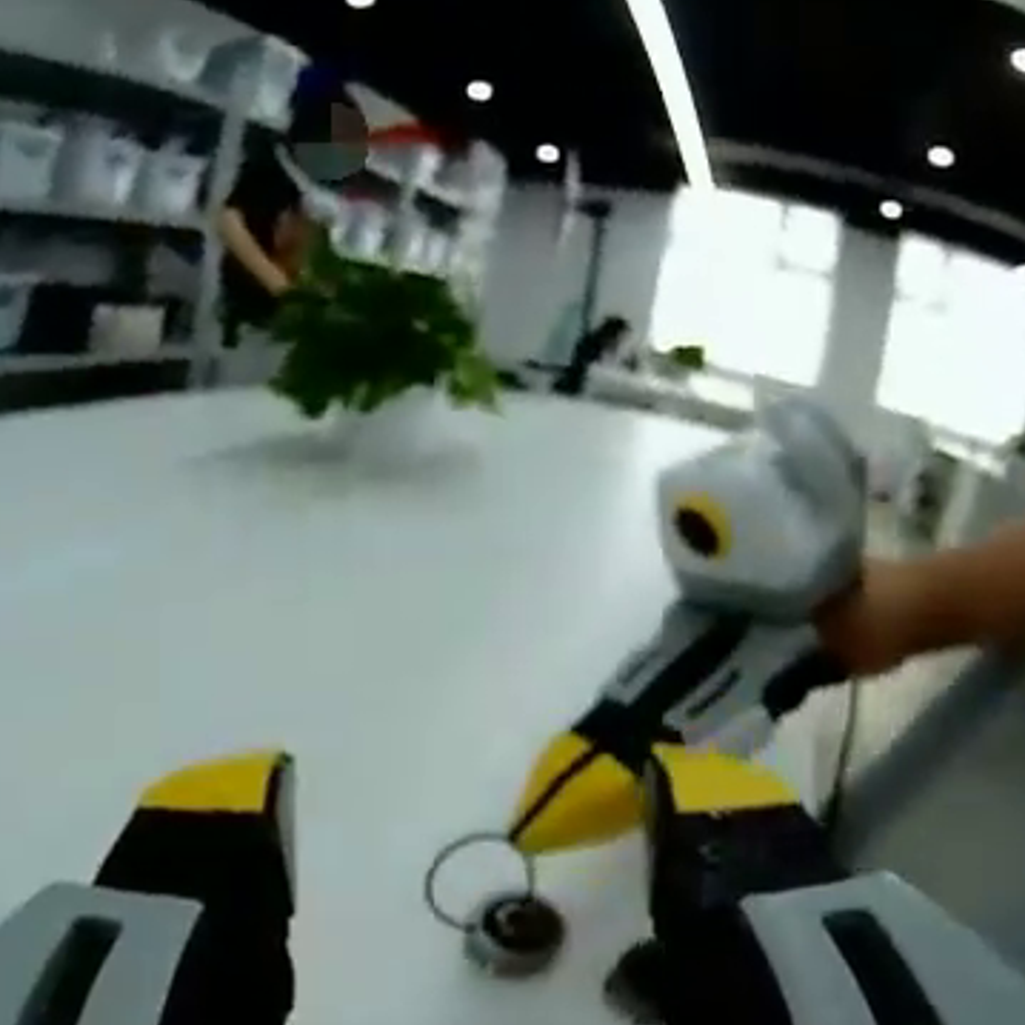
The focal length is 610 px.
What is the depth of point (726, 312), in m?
4.639
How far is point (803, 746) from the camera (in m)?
0.349
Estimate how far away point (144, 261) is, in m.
2.469
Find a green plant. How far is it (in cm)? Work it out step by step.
Pixel: (366, 329)
Edges: (273, 331), (473, 324)
Span in the image = √((473 − 273)² + (331 − 324)²) = 200 px
Real span ≈ 27.9 cm
Depth = focal length × real span / span in the image = 610 × 27.9 / 200 = 85.1 cm
